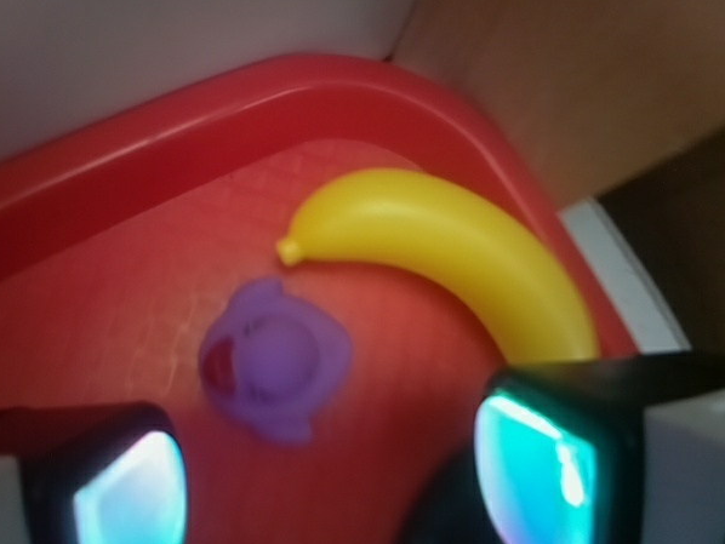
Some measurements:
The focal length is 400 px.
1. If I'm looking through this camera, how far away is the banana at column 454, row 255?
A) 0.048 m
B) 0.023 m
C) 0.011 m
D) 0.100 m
D
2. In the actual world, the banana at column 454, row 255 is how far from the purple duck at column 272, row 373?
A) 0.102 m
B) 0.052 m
B
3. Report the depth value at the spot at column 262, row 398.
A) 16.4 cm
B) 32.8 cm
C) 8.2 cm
C
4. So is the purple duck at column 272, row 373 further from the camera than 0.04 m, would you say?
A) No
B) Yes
B
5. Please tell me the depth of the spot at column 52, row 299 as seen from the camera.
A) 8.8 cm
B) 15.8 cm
A
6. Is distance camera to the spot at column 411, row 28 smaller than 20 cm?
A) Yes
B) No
A
